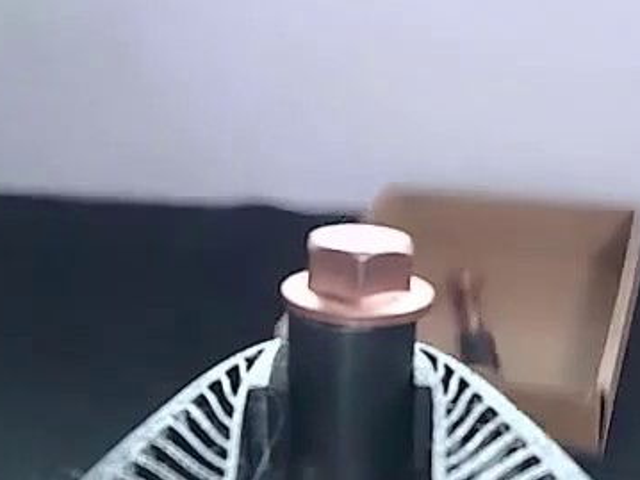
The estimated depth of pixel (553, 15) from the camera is 17.0 inches.
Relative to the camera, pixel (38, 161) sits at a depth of 26.2 inches.
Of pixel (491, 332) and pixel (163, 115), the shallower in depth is pixel (491, 332).
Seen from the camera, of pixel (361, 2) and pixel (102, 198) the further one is pixel (102, 198).
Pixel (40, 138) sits 25.6 inches from the camera.
